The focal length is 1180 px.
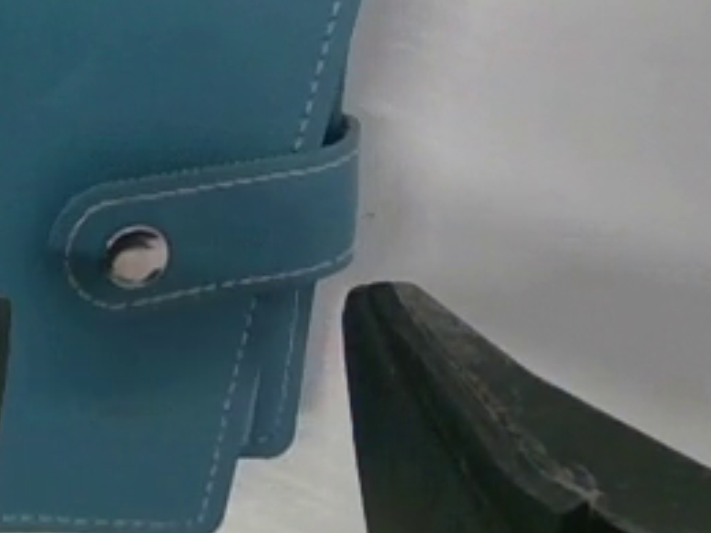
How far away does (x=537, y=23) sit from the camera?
0.622ft

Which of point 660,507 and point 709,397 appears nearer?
point 660,507

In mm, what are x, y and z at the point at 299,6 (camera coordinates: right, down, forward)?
(-8, -36, 160)

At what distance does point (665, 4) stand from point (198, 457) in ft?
0.33

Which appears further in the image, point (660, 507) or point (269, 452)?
point (269, 452)

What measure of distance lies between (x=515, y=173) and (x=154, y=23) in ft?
0.23

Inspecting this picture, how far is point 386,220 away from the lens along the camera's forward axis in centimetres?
20.4

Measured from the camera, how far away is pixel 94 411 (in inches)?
6.96

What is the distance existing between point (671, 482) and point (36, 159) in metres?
0.10

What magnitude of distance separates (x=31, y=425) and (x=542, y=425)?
0.10m

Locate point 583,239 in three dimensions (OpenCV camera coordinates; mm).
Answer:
(36, -5, 200)

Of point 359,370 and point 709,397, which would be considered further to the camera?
point 709,397

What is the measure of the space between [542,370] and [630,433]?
0.11 meters

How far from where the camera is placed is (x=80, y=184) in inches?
6.27

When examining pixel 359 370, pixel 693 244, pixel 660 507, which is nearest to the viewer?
pixel 660 507

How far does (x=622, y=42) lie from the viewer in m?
0.19

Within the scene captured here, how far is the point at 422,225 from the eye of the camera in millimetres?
203

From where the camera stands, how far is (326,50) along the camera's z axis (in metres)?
0.17

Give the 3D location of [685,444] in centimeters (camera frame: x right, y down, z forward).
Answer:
(5.3, 2.9, 20.8)

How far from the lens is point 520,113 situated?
0.20 metres

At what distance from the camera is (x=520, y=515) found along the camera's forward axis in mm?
82

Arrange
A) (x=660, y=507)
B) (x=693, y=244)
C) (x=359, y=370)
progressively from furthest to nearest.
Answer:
(x=693, y=244), (x=359, y=370), (x=660, y=507)

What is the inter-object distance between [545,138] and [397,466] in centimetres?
8.6
